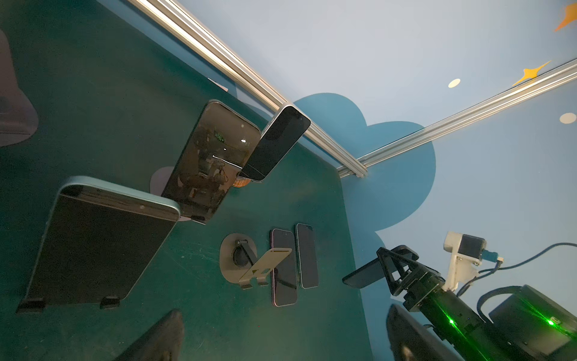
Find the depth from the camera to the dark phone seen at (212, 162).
231 millimetres

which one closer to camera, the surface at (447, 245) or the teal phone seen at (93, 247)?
the teal phone seen at (93, 247)

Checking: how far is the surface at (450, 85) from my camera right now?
514 millimetres

